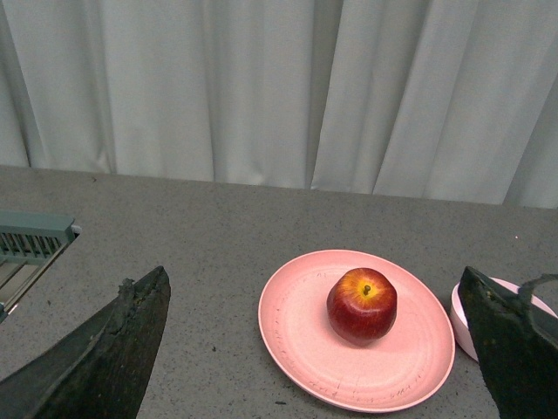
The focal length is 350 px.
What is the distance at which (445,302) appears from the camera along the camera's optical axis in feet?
1.572

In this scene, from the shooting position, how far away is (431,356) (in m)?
0.393

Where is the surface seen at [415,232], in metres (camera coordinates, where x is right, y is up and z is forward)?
(0.242, -0.031, 0.614)

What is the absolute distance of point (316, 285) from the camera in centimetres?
47.7

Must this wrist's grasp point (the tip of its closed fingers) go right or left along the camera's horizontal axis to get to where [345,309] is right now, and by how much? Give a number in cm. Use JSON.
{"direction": "right", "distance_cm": 6.2}

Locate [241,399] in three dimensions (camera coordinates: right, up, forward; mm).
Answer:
(-37, -188, 352)

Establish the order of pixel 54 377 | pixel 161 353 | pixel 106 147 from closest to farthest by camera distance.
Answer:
pixel 54 377
pixel 161 353
pixel 106 147

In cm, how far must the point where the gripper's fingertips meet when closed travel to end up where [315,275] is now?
39.4

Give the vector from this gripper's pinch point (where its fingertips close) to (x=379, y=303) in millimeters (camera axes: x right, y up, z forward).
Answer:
(98, -76, 270)

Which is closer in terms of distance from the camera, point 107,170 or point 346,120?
point 346,120

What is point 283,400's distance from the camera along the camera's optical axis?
0.354 meters

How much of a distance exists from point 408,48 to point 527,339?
23.63 inches

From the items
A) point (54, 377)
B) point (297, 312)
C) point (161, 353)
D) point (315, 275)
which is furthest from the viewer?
point (315, 275)

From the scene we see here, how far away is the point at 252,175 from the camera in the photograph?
2.360 feet

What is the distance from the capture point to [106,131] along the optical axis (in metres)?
0.705

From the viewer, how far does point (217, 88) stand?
2.070ft

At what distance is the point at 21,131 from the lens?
0.714 m

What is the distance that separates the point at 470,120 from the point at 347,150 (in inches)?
8.75

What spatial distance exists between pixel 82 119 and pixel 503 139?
799 mm

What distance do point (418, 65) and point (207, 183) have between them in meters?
0.443

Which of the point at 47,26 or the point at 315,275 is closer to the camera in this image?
the point at 315,275

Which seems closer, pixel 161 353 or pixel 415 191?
pixel 161 353

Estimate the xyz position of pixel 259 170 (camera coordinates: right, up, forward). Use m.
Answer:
(-0.039, 0.090, 0.710)

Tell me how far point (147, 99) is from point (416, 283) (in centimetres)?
55.3

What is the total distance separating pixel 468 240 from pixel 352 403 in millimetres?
392

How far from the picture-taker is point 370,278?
1.293ft

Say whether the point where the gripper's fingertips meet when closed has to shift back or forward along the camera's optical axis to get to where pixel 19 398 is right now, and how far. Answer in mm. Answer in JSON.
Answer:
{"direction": "back", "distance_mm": 45}
